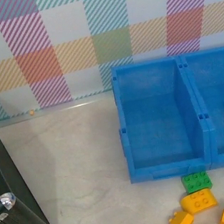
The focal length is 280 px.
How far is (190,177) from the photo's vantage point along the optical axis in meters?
0.543

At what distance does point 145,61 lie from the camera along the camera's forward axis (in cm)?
61.8

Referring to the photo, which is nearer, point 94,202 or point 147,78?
point 94,202

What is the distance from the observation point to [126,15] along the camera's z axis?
0.598 meters

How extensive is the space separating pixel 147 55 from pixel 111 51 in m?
0.097

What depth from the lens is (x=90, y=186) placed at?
582 mm

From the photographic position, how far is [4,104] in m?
0.709

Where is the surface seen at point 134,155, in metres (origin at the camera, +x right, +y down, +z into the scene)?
(0.049, 0.094, 0.607)

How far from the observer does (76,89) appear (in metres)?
0.726

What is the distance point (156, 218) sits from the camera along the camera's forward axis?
52.6 cm

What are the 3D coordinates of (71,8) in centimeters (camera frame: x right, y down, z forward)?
(-8.2, -20.7, 55.7)

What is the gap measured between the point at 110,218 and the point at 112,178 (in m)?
0.082

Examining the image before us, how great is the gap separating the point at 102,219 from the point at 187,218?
15.7cm

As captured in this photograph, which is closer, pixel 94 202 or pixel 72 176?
pixel 94 202

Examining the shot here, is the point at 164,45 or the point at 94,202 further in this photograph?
the point at 164,45

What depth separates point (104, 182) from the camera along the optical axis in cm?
58.3

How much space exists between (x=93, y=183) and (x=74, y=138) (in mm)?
124
